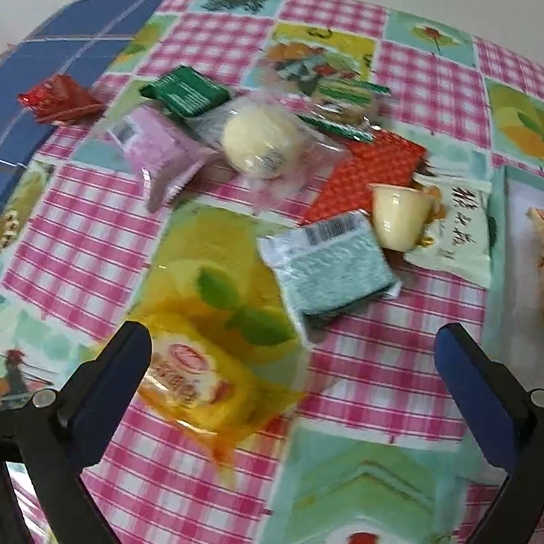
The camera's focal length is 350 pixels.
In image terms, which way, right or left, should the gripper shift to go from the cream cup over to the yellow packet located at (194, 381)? Left.
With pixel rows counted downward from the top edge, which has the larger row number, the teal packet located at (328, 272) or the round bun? The teal packet.
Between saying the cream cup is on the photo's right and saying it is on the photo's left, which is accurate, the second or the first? The first.
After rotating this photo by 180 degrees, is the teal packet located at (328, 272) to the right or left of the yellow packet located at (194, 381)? Left.
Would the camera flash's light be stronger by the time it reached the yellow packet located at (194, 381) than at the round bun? Yes.
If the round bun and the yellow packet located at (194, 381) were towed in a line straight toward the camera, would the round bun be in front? No.
